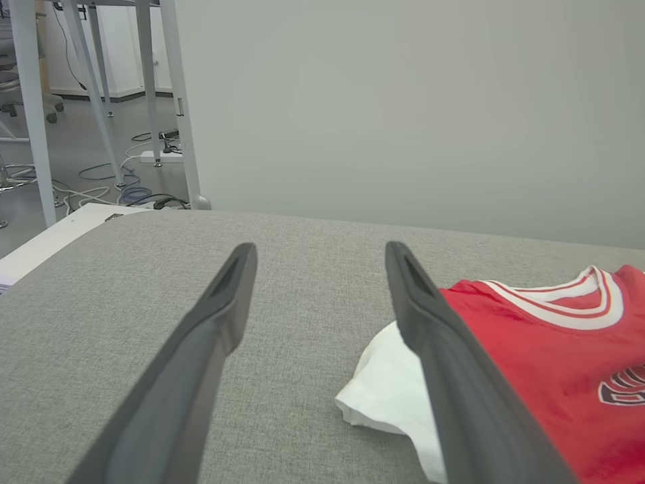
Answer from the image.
Prompt: Taking depth into account, what's the distance between the spot near <449, 100> and the spot at <174, 43>? Round it. Don't use digits.
Response: twenty inches

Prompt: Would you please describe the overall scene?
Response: A gripper reaches over a grey, fabric-like surface with a pale panel standing behind it. A red and white garment lies towards the right. In the background on the left, there are table legs and loose cables on the floor.

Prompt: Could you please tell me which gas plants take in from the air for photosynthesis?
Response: Plants take in carbon dioxide for photosynthesis.

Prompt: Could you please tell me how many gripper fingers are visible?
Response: Two gripper fingers are visible.

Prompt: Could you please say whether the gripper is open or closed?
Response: The gripper is open, with a clear gap between its fingers.

